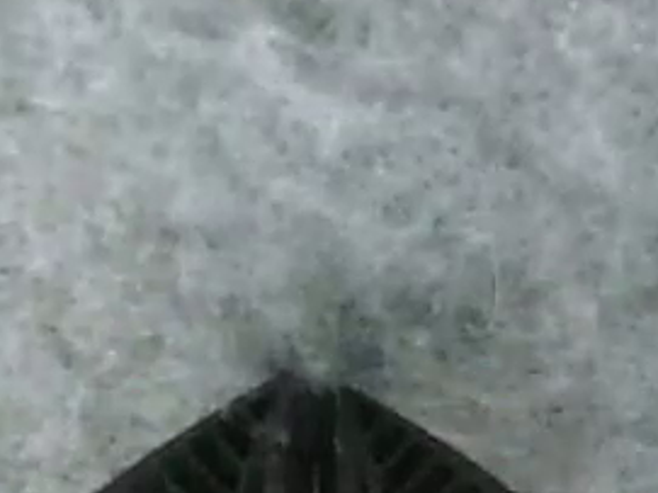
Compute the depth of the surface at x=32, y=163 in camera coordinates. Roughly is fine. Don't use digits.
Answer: eleven centimetres
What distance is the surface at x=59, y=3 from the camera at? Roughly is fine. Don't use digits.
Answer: eleven centimetres
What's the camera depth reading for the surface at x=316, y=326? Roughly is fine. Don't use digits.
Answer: twelve centimetres
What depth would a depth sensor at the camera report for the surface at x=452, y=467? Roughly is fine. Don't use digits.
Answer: eleven centimetres
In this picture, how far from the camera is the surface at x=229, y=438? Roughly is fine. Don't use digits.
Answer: eleven centimetres
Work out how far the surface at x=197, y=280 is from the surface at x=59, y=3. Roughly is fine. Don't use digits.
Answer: three centimetres
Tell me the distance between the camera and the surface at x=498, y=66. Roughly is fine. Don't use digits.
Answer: eleven centimetres
